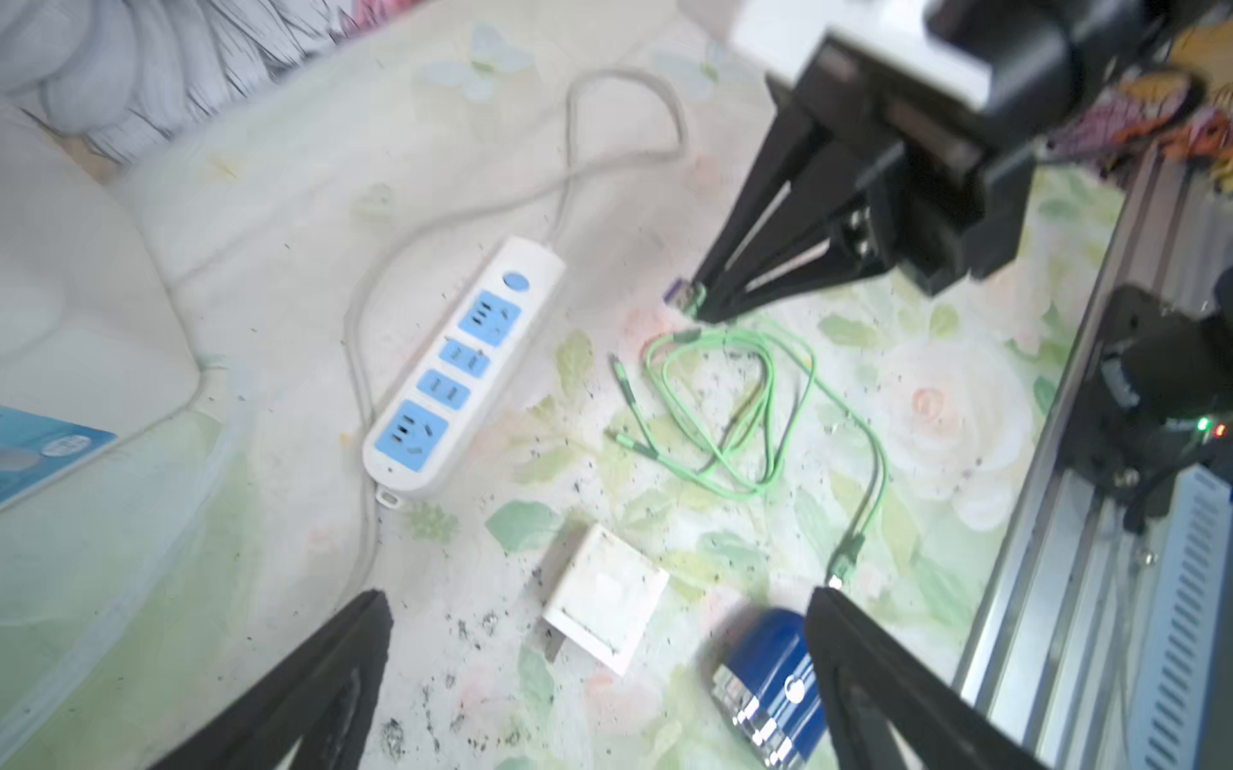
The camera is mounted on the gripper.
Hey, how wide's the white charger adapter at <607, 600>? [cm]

5.5cm

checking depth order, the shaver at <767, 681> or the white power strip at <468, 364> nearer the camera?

the shaver

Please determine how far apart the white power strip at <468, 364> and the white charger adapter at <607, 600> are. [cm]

16.4cm

